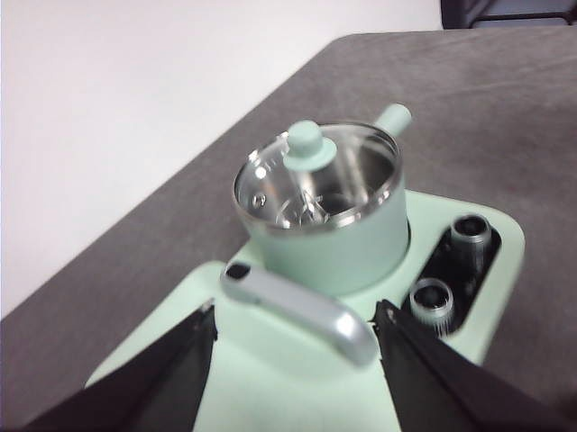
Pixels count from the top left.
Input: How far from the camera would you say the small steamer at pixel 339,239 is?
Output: 32.8 centimeters.
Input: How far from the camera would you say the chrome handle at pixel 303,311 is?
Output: 29.2 centimeters.
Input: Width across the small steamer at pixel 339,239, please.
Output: 14.3 centimeters.
